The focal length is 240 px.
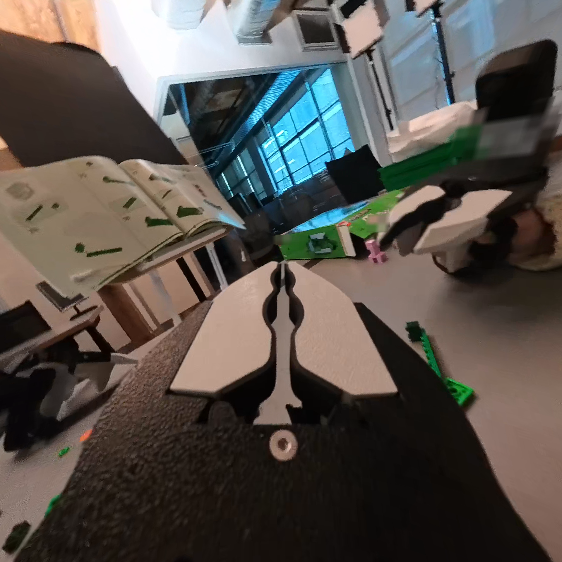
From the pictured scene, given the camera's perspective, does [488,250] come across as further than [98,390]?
No

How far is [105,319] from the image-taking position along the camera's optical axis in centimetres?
311.8

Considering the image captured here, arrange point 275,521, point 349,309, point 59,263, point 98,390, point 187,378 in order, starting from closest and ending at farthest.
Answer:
point 275,521 < point 187,378 < point 349,309 < point 59,263 < point 98,390

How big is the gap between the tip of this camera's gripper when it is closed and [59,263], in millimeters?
331

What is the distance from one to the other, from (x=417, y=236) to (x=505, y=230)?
0.067 metres

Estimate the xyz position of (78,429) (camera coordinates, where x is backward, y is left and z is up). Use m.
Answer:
(-0.316, 0.271, -0.199)

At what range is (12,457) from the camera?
12.57 inches

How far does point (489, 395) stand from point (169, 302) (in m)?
0.443

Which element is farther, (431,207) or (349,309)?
(431,207)

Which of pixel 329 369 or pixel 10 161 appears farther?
pixel 10 161

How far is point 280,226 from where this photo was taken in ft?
12.917

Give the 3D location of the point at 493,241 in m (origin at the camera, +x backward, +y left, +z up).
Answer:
(-0.204, -0.184, 0.034)

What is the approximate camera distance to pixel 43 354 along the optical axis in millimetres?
346

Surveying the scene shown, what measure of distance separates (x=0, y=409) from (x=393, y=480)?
49.9 centimetres

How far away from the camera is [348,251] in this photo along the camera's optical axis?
484 mm

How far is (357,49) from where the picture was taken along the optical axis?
1.579 m

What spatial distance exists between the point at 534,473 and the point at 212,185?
0.626 m

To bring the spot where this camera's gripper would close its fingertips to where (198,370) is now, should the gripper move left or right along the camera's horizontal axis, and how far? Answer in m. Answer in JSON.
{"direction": "left", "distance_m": 0.024}

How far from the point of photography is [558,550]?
0.090m

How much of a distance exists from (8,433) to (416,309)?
0.525 metres

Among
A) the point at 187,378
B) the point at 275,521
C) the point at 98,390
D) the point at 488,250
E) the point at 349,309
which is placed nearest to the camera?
the point at 275,521

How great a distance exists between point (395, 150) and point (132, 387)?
0.753 m

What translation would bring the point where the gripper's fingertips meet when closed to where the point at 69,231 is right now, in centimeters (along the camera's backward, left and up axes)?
(-17.3, 28.4, 5.7)

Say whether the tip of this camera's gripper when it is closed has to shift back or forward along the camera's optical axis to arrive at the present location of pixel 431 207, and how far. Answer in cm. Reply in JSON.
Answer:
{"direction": "forward", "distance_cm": 7.9}

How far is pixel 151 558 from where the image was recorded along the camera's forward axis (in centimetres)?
3.6

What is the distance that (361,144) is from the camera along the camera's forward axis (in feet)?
13.363

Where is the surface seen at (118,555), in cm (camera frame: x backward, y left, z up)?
(-3.7, 2.5, -4.3)
